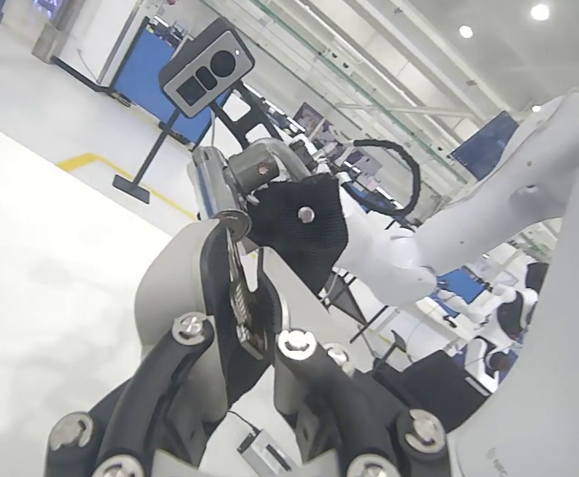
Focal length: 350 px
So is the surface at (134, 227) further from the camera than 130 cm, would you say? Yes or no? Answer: No
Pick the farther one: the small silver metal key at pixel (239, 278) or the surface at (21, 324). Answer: It would be the surface at (21, 324).
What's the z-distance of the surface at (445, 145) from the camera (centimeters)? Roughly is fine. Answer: It's roughly 625 cm from the lens.
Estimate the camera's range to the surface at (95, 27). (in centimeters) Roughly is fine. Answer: Looks like 377 cm.
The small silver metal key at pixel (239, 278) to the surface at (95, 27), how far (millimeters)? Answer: About 4919 mm.
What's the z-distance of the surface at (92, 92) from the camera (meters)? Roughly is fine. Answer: The camera is 3.96 m from the surface at (92, 92).
